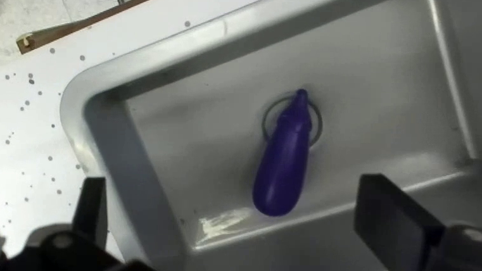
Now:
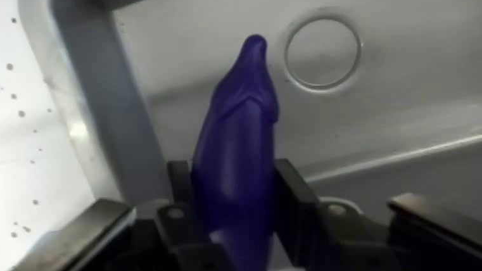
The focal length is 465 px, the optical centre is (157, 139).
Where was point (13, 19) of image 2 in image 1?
[53, 125]
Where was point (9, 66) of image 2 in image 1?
[50, 158]
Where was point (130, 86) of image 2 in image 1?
[139, 159]
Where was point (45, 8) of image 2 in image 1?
[79, 117]
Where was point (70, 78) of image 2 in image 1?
[95, 166]
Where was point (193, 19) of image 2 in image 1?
[184, 106]
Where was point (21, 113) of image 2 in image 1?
[58, 191]
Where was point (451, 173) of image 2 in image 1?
hidden
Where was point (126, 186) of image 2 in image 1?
[140, 242]
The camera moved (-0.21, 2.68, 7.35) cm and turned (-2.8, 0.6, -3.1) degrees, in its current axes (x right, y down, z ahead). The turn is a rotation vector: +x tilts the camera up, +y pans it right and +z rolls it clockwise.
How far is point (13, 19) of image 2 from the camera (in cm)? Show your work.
Match in image 1: (53, 125)
Lens distortion: small
Corrected for the turn = (53, 125) rotated by (2.8, -0.6, 3.1) degrees = (49, 96)
Parallax in y = 96 - 19 = 77 px
Pixels from centre = 96 - 139 = -43 px
Depth = (focal length · move down - pixels from centre · move ahead) / parallax = (465 · 2.68 - (-43) · 7.35) / 77 = (1246.2 - (-316.05)) / 77 = 1562.25 / 77 = 20.3 cm
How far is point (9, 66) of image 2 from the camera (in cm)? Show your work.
Match in image 1: (50, 158)
Lens distortion: small
Corrected for the turn = (50, 158) rotated by (2.8, -0.6, 3.1) degrees = (45, 129)
Parallax in y = 129 - 66 = 63 px
Pixels from centre = 129 - 139 = -10 px
Depth = (focal length · move down - pixels from centre · move ahead) / parallax = (465 · 2.68 - (-10) · 7.35) / 63 = (1246.2 - (-73.5)) / 63 = 1319.7 / 63 = 20.9 cm
